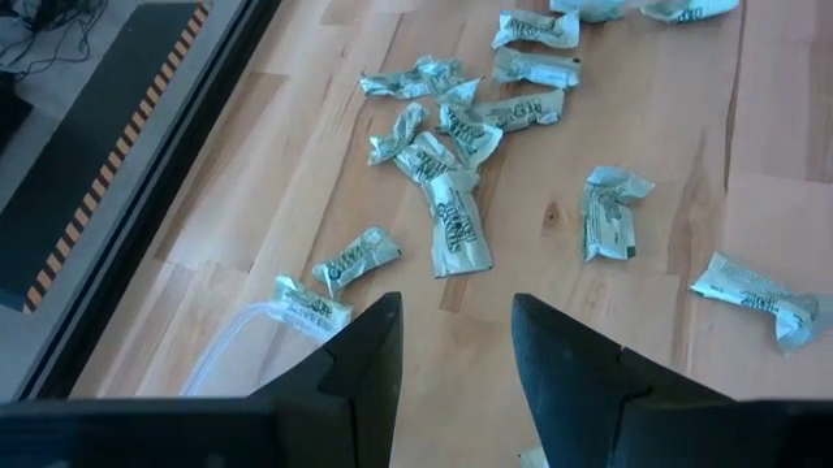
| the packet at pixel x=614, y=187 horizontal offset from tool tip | Right: 93 mm. |
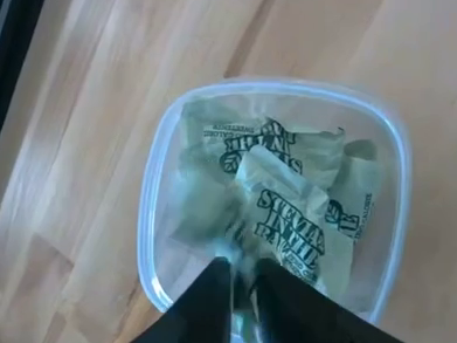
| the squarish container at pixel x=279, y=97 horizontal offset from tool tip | Right: 12 mm. |
